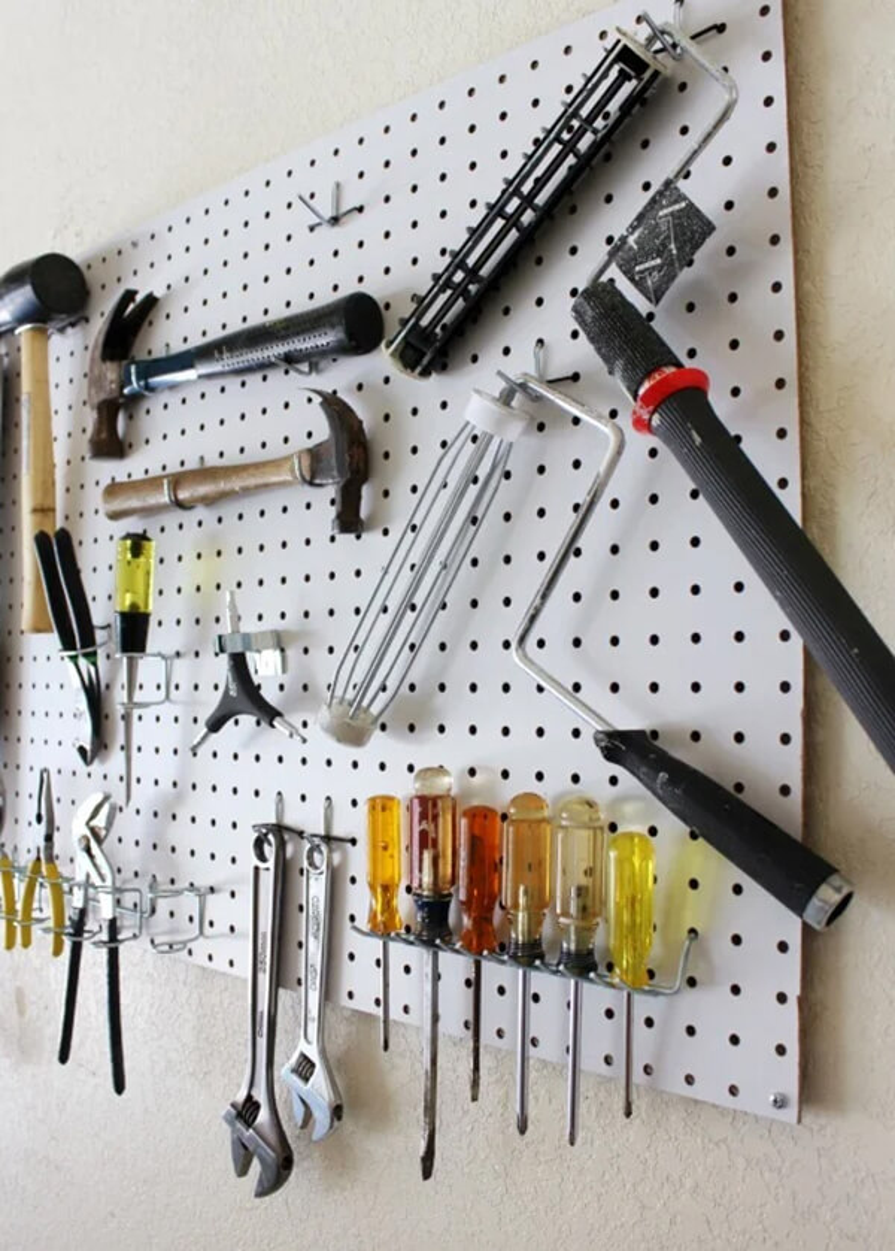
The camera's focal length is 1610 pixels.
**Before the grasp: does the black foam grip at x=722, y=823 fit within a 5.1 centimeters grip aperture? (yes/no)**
Yes

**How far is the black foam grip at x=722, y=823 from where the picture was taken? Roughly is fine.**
85 centimeters

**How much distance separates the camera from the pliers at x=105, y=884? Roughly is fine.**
120 centimeters

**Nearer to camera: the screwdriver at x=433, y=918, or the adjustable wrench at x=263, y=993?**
The screwdriver

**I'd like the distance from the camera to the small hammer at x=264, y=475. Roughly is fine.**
108 centimeters

